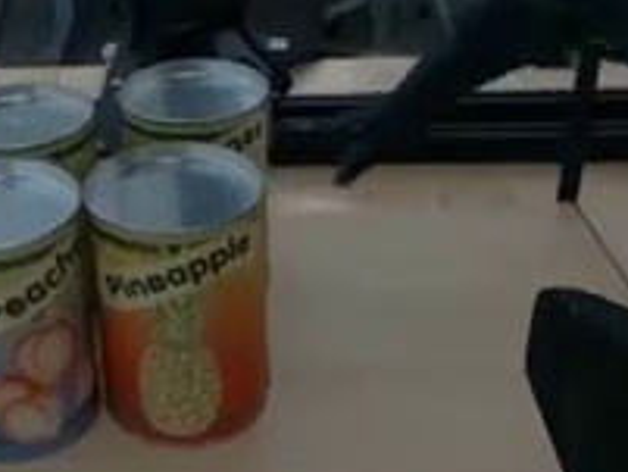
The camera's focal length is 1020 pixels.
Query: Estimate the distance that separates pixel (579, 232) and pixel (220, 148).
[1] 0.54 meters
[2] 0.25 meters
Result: 2
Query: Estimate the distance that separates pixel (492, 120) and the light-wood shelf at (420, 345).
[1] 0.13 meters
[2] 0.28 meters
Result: 2
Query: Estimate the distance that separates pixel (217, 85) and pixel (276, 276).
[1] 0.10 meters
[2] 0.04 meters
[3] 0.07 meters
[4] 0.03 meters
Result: 1
